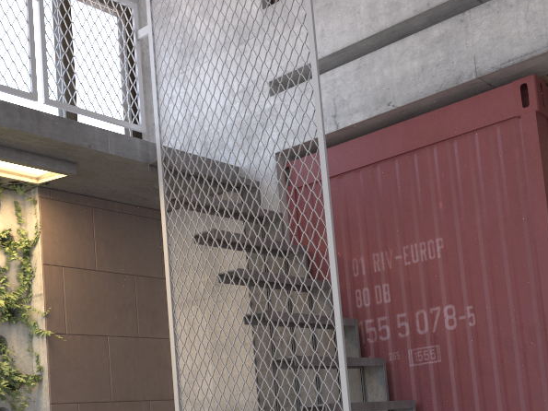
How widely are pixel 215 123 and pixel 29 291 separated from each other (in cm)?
203

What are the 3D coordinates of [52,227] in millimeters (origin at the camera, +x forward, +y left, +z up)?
(5874, 1616, -152)

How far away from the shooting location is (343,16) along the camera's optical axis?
6.02 meters

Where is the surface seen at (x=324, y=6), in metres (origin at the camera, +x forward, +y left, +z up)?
(6.14, -0.35, 1.39)

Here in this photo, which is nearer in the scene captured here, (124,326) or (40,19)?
(40,19)

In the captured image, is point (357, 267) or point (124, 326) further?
point (124, 326)

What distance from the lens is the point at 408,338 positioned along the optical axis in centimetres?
539

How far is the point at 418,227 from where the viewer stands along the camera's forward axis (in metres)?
5.49

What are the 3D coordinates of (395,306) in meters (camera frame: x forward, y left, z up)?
(5.49, -0.82, -0.68)

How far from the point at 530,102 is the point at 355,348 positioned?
73.9 inches

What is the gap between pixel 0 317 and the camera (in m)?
5.53

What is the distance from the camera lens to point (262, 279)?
5.13 m

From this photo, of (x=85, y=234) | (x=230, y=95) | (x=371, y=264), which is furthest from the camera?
(x=230, y=95)

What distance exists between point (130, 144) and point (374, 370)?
7.37 feet

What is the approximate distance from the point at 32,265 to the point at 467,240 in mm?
3030

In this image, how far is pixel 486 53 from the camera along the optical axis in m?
5.26

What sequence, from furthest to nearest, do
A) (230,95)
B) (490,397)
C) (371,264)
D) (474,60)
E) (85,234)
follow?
1. (230,95)
2. (85,234)
3. (371,264)
4. (474,60)
5. (490,397)

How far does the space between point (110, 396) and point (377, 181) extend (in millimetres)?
2497

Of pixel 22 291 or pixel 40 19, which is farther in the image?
pixel 22 291

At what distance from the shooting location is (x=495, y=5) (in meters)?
5.29

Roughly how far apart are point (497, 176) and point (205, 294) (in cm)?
245

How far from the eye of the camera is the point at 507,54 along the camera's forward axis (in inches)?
204

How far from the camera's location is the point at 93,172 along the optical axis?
18.8ft
